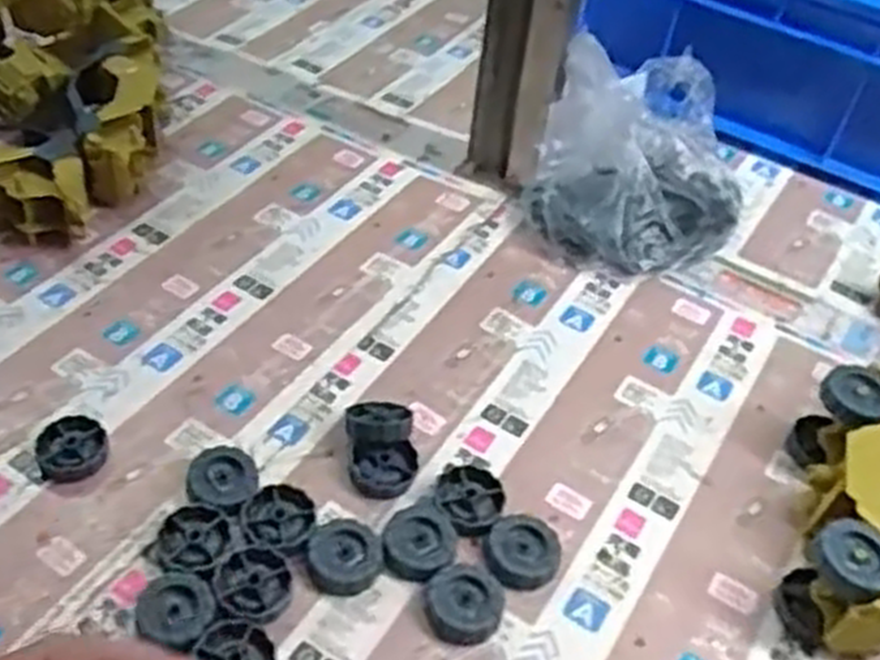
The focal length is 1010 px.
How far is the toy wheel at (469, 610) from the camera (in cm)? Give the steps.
Edges: (422, 601), (505, 601)
Real size ≈ 4.1 cm
Size in pixels = 505 - 422 = 83 px
Depth = focal length · real size / size in pixels = 1010 · 4.1 / 83 = 49.9 cm
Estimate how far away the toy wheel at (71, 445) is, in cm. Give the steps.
Edges: (34, 449), (109, 449)
Real size ≈ 4.2 cm
Size in pixels = 109 - 34 = 75 px
Depth = focal length · real size / size in pixels = 1010 · 4.2 / 75 = 56.6 cm
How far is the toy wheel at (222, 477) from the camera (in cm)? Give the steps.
Edges: (185, 477), (259, 477)
Real size ≈ 4.0 cm
Size in pixels = 259 - 185 = 74 px
Depth = focal length · real size / size in pixels = 1010 · 4.0 / 74 = 54.6 cm
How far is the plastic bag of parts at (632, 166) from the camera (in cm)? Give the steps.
Edges: (584, 29), (584, 261)
Real size ≈ 16.3 cm
Size in pixels = 261 - 29 = 232 px
Depth = focal length · real size / size in pixels = 1010 · 16.3 / 232 = 71.0 cm
